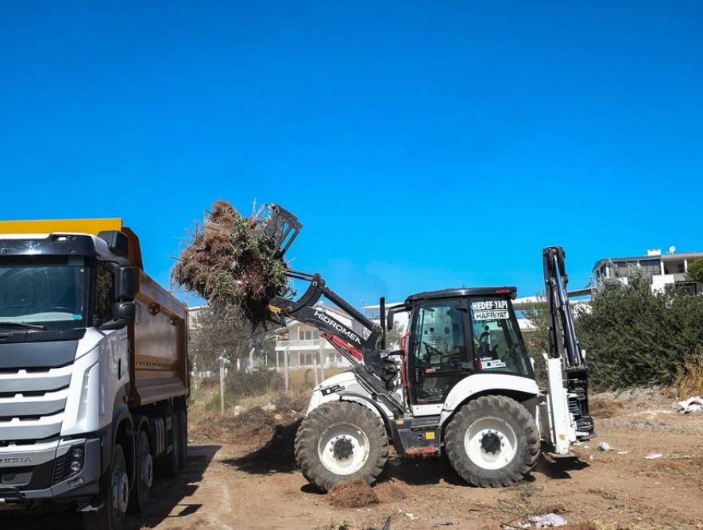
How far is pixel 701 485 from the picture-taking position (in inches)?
331

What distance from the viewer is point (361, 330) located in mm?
10406

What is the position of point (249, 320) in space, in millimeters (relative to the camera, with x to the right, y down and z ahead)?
(-1619, 887, 10522)

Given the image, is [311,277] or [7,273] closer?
[7,273]

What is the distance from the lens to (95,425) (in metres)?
6.06

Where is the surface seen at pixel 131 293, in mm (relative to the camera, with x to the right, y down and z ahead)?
(-2187, 285, 6569)

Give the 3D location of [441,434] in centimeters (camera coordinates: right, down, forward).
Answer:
(125, 236, 922)

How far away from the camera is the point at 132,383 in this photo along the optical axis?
306 inches

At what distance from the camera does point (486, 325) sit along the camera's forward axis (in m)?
9.51

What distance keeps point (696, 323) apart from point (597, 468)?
1080 cm

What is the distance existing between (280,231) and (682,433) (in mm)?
9005

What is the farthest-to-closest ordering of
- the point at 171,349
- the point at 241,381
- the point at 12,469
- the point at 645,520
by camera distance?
the point at 241,381, the point at 171,349, the point at 645,520, the point at 12,469

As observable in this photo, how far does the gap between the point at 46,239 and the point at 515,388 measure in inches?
248

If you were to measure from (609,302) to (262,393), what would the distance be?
12247 mm

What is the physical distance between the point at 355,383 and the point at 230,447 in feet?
21.9

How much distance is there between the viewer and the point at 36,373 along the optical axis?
5904 mm

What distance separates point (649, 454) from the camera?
10.9 metres

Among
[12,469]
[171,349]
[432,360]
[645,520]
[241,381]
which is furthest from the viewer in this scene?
[241,381]

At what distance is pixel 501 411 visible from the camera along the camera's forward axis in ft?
29.5

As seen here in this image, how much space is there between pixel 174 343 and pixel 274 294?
2914 millimetres

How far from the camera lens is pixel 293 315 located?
33.1 ft

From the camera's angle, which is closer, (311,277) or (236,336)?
(311,277)

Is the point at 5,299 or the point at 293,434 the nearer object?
the point at 5,299
